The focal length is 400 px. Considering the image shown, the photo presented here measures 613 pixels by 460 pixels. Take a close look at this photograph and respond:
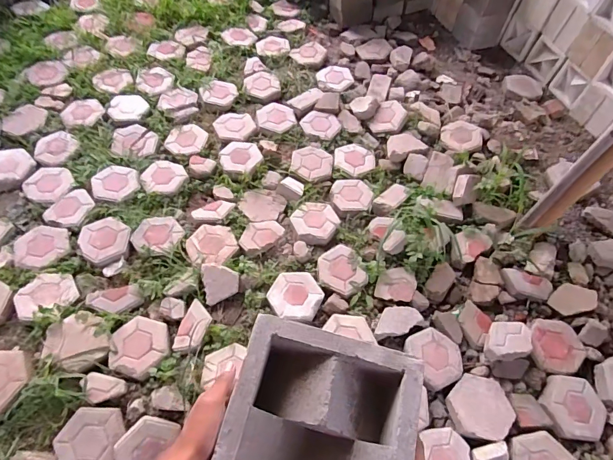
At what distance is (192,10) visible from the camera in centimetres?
250.9

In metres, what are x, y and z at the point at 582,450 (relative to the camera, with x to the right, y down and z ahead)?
(0.933, 0.743, 1.349)

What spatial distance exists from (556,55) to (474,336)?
1.64m

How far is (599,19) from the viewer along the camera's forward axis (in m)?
1.88

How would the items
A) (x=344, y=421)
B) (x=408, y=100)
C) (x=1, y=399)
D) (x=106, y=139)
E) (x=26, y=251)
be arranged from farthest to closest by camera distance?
(x=408, y=100)
(x=106, y=139)
(x=26, y=251)
(x=1, y=399)
(x=344, y=421)

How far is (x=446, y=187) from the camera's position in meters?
1.83

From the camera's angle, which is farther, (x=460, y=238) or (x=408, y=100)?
(x=408, y=100)

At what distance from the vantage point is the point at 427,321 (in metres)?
1.51

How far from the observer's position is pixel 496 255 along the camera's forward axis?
167.0 centimetres

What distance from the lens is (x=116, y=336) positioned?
1424mm

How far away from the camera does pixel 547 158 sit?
77.19 inches

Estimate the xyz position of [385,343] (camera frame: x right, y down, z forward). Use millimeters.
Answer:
(290, 421, 1476)

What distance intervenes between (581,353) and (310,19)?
2318 mm

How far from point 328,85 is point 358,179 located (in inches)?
26.42

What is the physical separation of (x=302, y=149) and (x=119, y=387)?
4.219 ft

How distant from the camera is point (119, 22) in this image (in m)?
2.44

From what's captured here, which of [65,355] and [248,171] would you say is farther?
[248,171]

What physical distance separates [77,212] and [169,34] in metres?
1.33

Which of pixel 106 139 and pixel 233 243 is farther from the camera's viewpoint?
pixel 106 139

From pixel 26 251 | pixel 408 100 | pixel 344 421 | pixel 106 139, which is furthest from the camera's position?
pixel 408 100

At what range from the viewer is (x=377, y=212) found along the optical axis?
177.6 centimetres

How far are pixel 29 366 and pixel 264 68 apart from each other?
5.935 feet

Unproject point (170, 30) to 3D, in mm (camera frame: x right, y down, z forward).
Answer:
(-836, -1223, 2448)
